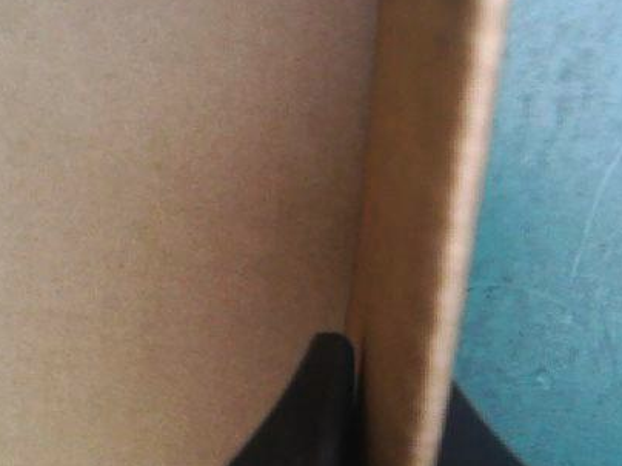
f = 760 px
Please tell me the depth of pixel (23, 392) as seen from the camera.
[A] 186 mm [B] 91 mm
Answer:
[A]
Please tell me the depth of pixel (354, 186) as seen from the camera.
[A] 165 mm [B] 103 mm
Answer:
[A]
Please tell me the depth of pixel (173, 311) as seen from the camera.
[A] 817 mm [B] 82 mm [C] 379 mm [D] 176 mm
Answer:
[D]
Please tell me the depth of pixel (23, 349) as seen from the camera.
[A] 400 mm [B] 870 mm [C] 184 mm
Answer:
[C]
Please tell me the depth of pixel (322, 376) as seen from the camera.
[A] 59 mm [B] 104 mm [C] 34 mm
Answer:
[B]
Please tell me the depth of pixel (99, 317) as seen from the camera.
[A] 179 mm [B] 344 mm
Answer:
[A]
